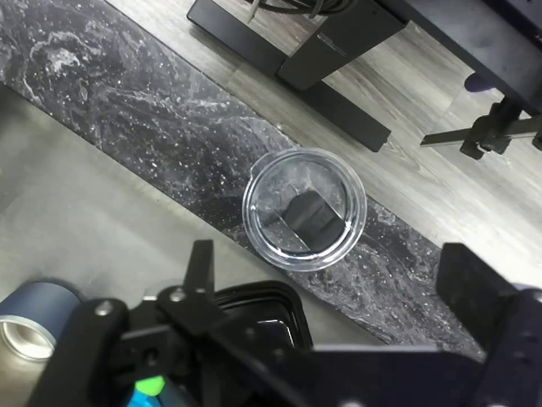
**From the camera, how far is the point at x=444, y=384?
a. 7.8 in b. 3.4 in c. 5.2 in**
b.

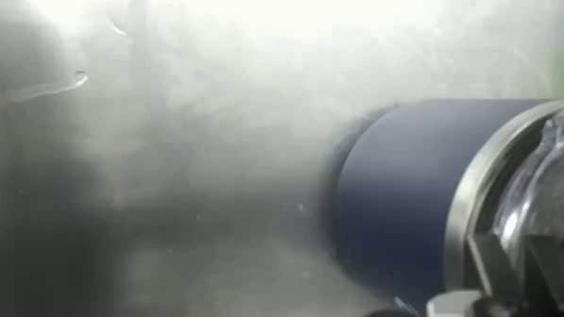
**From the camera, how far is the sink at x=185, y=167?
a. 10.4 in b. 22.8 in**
a.

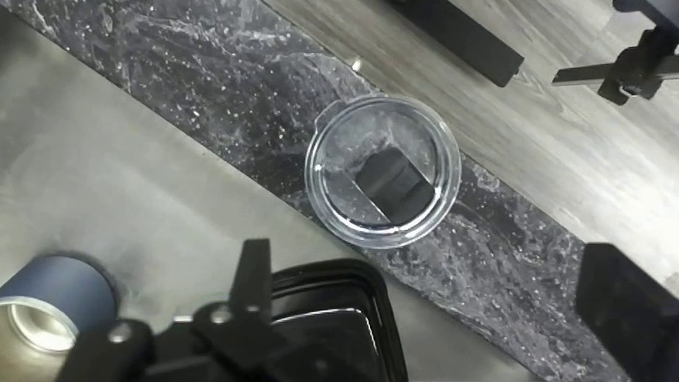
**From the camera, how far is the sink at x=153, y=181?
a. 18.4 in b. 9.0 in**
a.

